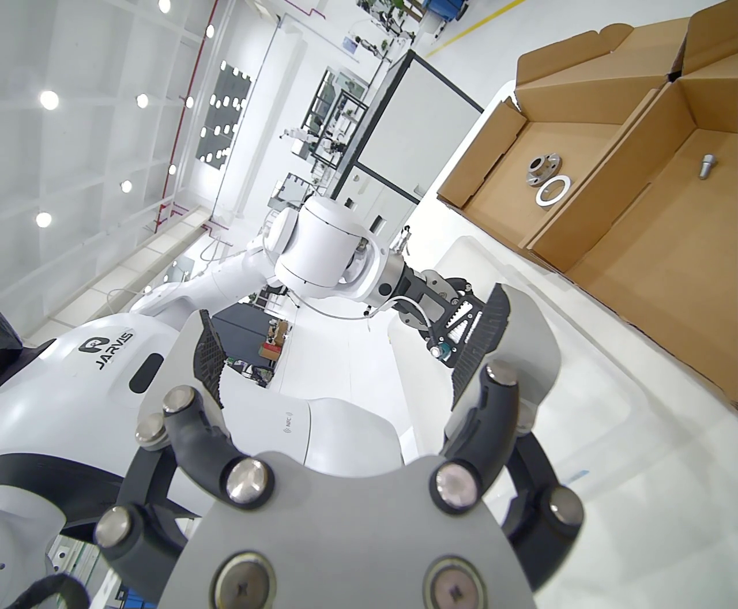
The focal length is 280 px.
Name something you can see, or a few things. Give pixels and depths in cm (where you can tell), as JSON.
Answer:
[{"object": "flange", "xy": [543, 168], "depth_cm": 40.9}, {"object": "flat washer", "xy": [554, 190], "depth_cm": 38.8}, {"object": "bolt", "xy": [705, 165]}]

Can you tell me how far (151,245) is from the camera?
5855 mm

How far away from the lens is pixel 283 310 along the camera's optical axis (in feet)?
17.938

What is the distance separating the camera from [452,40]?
356.5cm

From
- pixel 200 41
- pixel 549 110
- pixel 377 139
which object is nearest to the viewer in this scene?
pixel 549 110

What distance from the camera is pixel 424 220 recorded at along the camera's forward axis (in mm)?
760

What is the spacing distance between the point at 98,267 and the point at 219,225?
2.391 metres

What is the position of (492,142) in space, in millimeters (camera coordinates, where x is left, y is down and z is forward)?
(-277, -304, 530)

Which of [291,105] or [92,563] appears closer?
[92,563]

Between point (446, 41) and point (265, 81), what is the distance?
3.493m

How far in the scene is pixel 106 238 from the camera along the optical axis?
5.025 meters

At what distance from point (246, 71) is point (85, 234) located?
13.932ft

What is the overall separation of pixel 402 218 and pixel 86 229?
6.031m

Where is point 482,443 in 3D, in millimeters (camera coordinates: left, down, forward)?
(-30, 35, 63)

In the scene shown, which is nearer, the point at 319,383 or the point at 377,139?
the point at 377,139

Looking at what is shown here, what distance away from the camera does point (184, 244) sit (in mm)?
6033

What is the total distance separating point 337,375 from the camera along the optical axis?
2.892 m

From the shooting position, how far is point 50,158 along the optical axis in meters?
3.509
